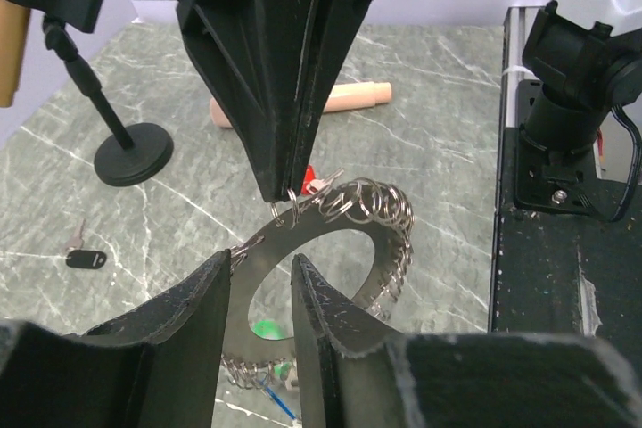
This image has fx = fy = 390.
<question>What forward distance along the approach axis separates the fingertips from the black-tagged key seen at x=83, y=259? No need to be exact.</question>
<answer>The black-tagged key seen at x=83, y=259: 15 centimetres.</answer>
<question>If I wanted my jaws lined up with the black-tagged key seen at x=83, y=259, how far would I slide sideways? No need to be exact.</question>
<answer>Roughly 21 centimetres left.</answer>
